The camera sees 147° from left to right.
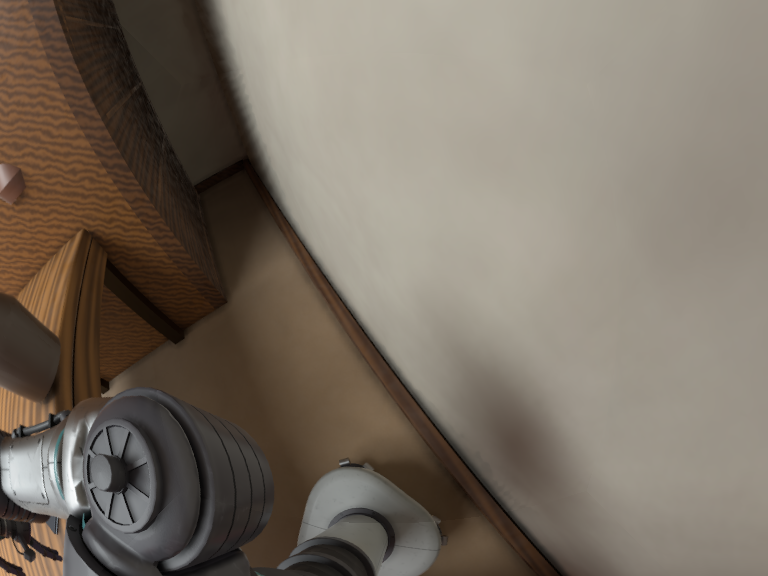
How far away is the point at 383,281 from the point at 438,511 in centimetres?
83.3

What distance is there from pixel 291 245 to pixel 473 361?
125.8cm

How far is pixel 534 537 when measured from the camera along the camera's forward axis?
25.62 inches

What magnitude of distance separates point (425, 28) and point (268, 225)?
1726mm

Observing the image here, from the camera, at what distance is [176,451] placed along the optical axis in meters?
0.083

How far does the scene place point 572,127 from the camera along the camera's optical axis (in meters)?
0.134

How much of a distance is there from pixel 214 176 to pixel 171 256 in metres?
1.371

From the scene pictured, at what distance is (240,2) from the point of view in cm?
44.4

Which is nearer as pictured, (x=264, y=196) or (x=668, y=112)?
(x=668, y=112)

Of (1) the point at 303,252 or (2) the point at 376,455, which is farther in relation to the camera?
(1) the point at 303,252

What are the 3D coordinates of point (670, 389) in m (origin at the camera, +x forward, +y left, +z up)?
(0.139, -0.211, -0.075)

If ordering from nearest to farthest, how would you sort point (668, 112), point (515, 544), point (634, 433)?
1. point (668, 112)
2. point (634, 433)
3. point (515, 544)

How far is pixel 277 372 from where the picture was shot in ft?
3.873

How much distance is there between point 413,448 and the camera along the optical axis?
3.189 feet

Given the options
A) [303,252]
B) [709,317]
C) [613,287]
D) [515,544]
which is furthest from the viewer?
[303,252]

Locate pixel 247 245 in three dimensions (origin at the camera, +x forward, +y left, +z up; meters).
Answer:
(1.639, 0.808, 0.252)

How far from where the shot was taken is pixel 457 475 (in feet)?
2.737

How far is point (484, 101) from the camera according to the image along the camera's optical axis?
0.179 m

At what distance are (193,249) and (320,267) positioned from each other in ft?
2.102

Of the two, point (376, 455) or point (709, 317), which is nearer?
point (709, 317)

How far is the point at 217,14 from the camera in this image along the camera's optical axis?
0.695 metres

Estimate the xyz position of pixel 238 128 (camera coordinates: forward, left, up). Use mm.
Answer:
(1830, 1082, 1186)

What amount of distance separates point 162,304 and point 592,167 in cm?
156.3
